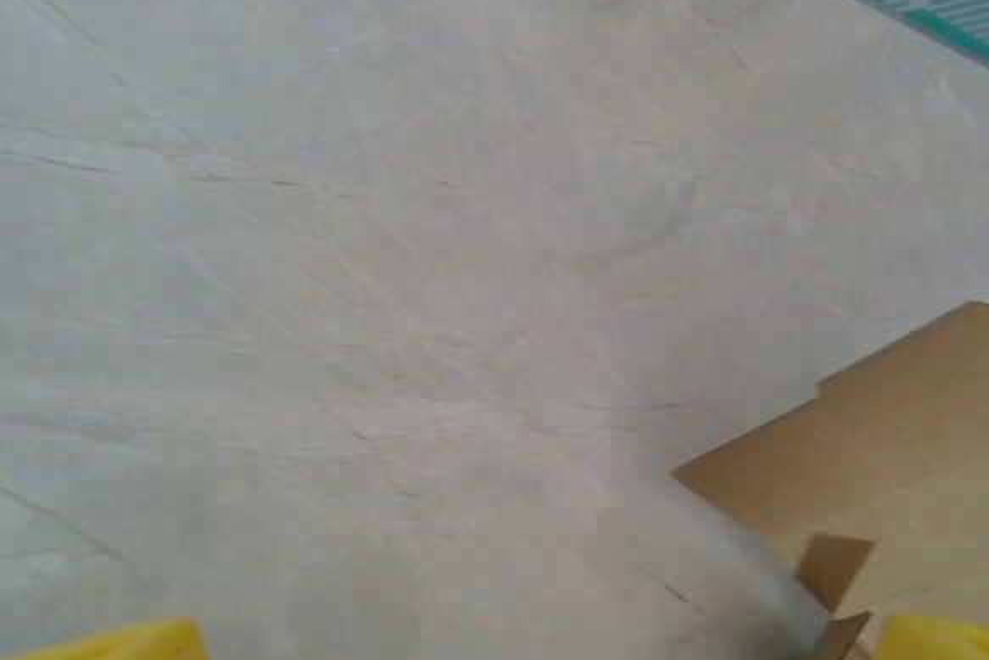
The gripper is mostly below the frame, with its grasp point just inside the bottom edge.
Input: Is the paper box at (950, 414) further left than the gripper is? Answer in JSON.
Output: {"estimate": false}
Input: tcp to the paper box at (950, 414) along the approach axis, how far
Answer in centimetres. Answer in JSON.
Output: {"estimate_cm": 6.2}
